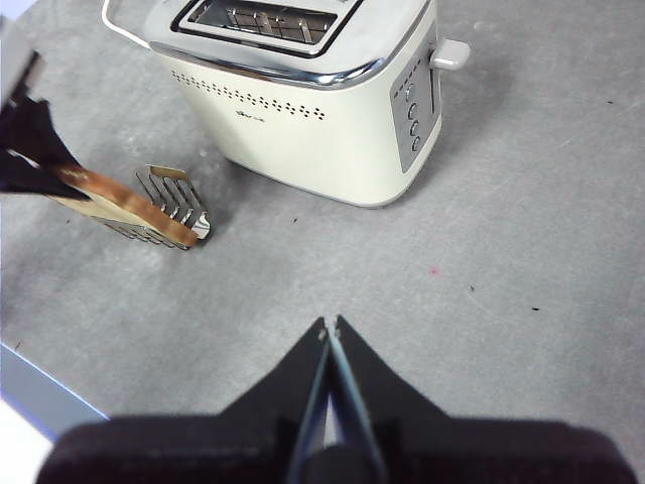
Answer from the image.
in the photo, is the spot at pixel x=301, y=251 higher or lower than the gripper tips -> The spot at pixel x=301, y=251 is higher in the photo.
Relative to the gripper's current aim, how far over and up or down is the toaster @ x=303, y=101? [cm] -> It needs 2.0 centimetres left and 4.6 centimetres up.
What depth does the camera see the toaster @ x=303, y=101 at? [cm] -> 34.2 centimetres, roughly.
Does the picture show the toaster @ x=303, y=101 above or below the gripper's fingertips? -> In the picture, the toaster @ x=303, y=101 is above the gripper's fingertips.
